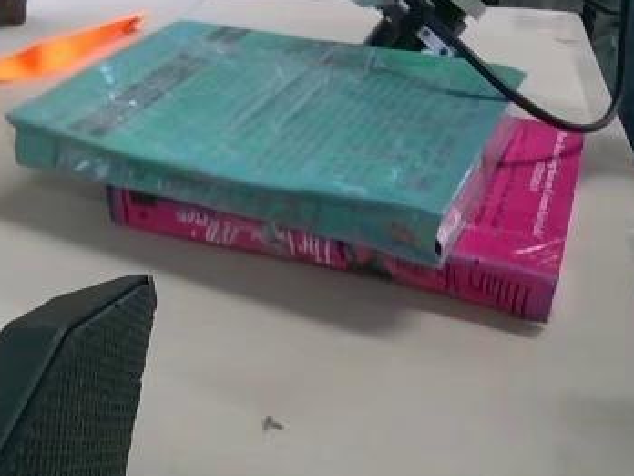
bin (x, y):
not in view
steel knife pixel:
not in frame
